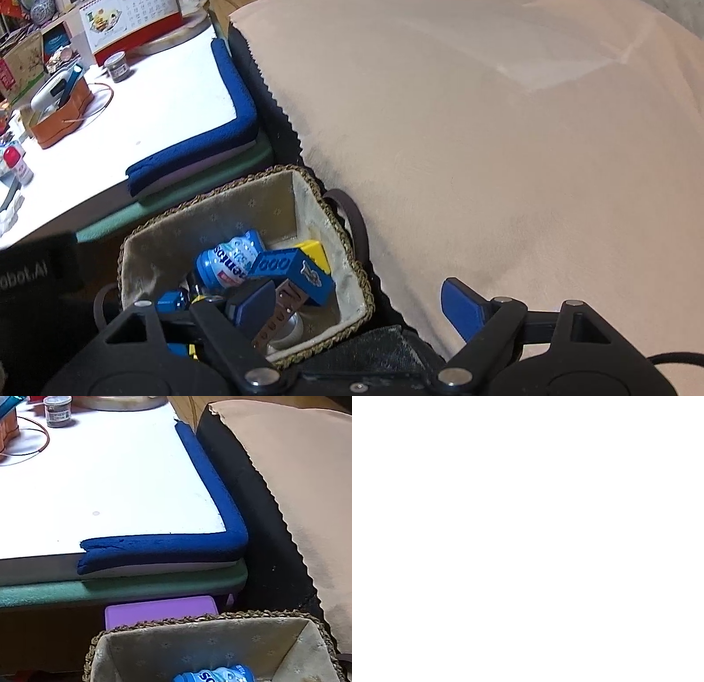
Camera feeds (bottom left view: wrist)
which of the white low table at column 50, row 497 and the woven basket at column 315, row 625 does the camera see from farther away

The white low table.

distance camera point column 16, row 609

41.6 cm.

Could you figure out which of point column 190, row 673 and point column 344, row 447 is farther away?

Point column 344, row 447.

How much distance separates the camera from point column 156, row 411?

76.0 cm.

If I'm looking through this camera, how far away is point column 156, row 651?

32.4 cm.

What's the camera's distance to point column 318, row 636?

32.3 cm.

what depth is point column 318, row 438 at

57.2 cm.

